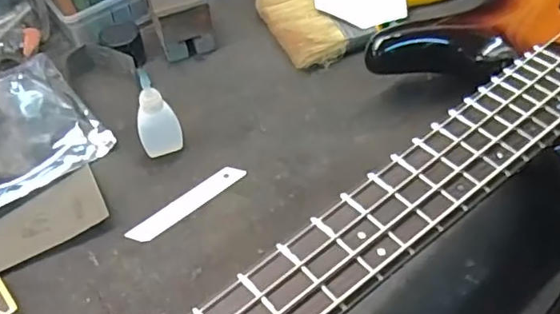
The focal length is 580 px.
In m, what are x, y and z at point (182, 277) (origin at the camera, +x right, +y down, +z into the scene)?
(-0.071, 0.087, 0.415)

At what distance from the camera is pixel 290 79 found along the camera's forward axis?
54.8 cm

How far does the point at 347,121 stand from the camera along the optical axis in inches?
20.20

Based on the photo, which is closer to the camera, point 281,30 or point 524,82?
point 524,82

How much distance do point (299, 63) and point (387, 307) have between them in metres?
0.252

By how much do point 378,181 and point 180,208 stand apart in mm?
173

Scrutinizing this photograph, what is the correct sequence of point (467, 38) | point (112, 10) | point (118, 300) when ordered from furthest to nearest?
point (112, 10)
point (467, 38)
point (118, 300)

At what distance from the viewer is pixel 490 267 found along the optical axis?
0.413 meters

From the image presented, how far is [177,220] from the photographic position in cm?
45.1

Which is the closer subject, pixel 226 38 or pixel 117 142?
pixel 117 142

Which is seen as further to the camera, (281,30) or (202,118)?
(281,30)

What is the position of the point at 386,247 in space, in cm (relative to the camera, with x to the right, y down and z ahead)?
(5.9, 5.0, 32.7)

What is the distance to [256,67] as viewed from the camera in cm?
56.2

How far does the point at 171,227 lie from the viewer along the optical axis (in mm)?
447

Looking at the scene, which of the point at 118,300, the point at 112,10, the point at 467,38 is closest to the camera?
the point at 118,300

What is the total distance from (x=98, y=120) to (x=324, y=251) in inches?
11.19

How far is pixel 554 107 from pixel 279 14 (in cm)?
28.3

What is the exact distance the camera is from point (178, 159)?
0.492 metres

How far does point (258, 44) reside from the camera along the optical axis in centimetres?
58.7

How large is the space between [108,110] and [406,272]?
0.299m

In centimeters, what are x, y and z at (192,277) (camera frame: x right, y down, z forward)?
(-6.3, 8.7, 41.5)

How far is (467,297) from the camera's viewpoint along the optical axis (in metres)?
0.399
